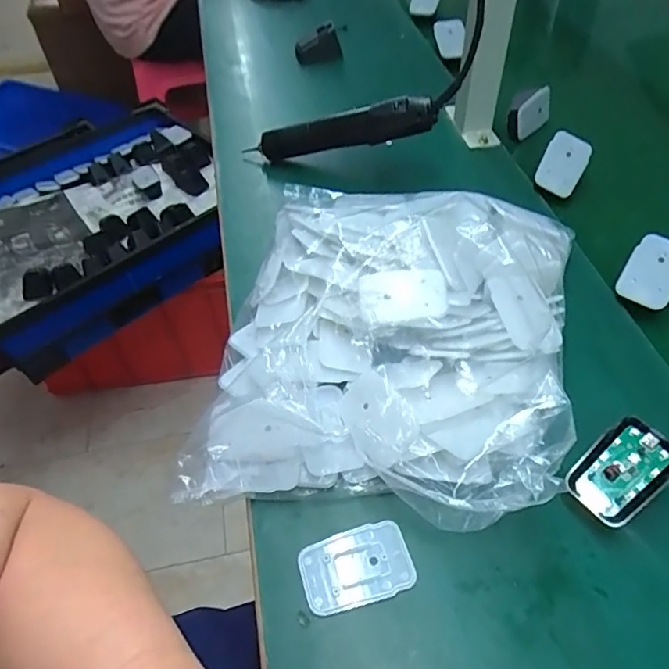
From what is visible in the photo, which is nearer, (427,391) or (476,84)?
(427,391)

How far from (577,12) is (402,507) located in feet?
5.15

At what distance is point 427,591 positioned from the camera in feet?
1.09

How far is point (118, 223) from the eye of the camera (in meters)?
0.98

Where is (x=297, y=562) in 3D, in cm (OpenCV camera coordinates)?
(-2.4, 14.8, 34.3)

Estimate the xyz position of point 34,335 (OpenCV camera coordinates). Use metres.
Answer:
(-0.460, 0.002, 0.812)

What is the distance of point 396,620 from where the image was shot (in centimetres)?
32.1

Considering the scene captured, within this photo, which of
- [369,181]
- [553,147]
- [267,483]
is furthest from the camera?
[369,181]

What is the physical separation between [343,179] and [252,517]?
417 mm

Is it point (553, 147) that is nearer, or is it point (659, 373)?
point (659, 373)

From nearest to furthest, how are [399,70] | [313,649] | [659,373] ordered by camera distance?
[313,649] → [659,373] → [399,70]

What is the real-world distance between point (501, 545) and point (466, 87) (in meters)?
0.49

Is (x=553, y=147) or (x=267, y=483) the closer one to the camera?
(x=267, y=483)

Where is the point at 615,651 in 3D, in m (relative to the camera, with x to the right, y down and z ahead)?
(0.164, 0.185, 0.309)

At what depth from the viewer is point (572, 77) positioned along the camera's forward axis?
1.57 metres

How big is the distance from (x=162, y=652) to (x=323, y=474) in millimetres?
157

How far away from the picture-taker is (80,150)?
1.19 m

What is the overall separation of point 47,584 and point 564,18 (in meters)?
1.71

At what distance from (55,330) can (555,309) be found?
75.7 centimetres

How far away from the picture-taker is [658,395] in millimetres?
414

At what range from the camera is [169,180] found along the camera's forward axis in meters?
1.06

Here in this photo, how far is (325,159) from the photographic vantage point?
61.7 centimetres

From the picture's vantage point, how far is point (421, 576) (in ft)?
1.10
